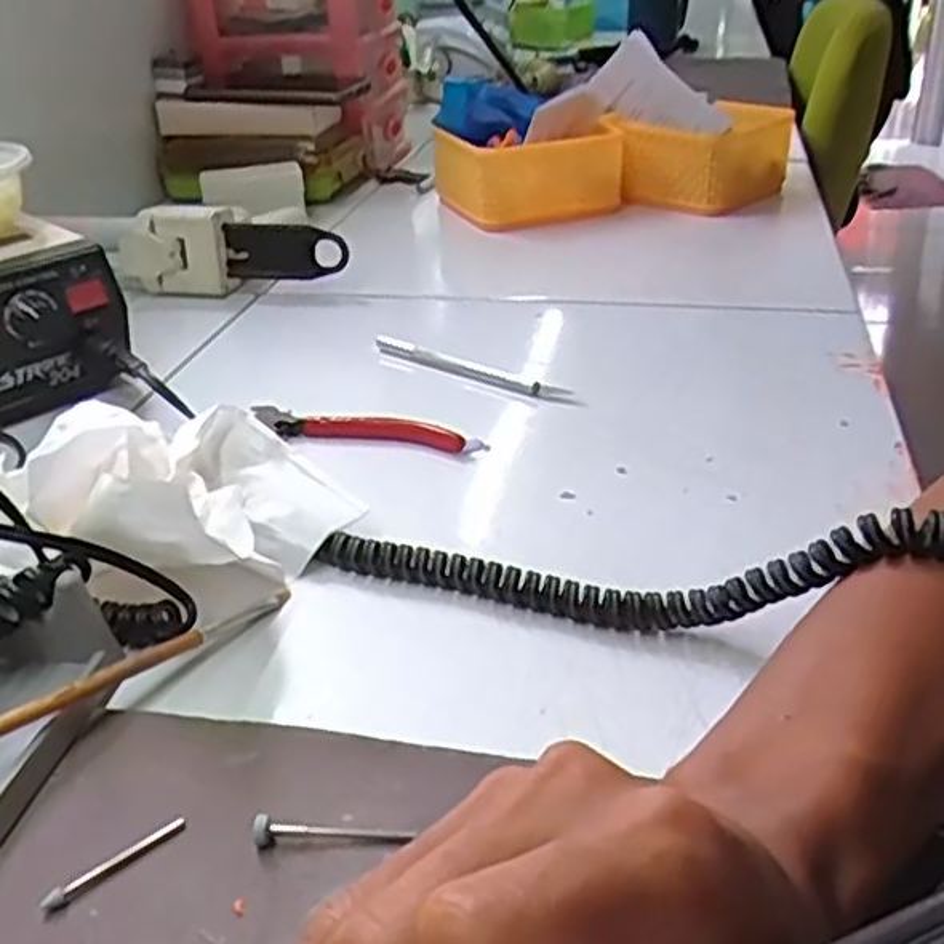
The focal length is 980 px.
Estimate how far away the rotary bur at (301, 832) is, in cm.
28.3
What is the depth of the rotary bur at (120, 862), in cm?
27.8
